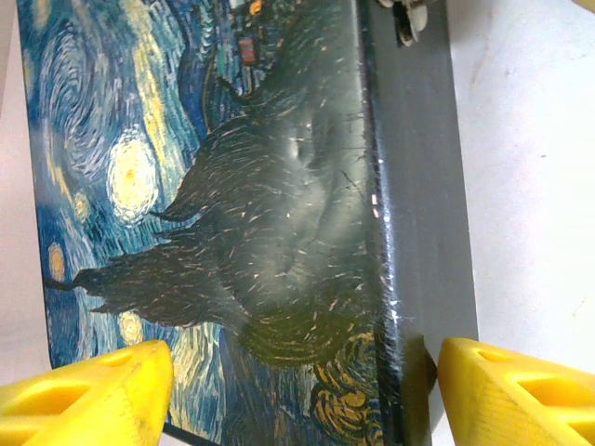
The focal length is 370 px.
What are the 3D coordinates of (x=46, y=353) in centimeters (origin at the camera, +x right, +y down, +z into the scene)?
(-28.1, 14.8, 40.3)

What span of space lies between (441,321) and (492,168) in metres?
0.064

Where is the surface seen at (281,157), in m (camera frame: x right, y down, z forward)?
(-0.004, -0.016, 0.092)

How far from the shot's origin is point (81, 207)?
151 millimetres

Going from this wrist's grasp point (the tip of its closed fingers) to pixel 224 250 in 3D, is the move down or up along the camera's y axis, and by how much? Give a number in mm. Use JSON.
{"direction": "up", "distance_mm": 26}

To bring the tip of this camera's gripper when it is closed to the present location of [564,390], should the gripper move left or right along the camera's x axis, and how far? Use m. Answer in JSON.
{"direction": "right", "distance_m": 0.050}

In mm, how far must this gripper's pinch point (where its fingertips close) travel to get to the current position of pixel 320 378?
7

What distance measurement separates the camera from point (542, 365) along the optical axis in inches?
2.90

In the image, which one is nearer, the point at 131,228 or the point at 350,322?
the point at 350,322

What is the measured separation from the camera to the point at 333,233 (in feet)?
0.282

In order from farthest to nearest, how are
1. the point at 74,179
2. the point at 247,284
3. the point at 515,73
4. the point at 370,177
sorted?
the point at 74,179, the point at 515,73, the point at 247,284, the point at 370,177

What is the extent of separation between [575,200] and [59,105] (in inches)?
8.01

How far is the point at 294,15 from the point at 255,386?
99 millimetres

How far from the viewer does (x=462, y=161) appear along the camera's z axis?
0.456 feet

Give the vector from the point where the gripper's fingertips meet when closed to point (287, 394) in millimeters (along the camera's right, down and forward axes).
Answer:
(-5, 12, 4)

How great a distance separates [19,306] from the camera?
44.7cm

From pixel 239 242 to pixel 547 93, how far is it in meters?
0.114

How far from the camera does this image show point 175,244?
0.119 meters

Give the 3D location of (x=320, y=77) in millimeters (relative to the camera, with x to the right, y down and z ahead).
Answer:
(5, -33, 85)

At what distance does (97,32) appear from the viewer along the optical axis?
0.135m

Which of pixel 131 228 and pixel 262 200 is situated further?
pixel 131 228

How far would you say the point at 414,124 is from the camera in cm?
9.9

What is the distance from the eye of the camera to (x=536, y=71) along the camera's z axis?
124 millimetres

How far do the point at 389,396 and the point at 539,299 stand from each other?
8.1 cm

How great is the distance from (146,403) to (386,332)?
55mm

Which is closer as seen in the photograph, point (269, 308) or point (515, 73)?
point (269, 308)

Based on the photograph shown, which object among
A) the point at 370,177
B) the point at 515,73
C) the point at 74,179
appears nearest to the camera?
the point at 370,177
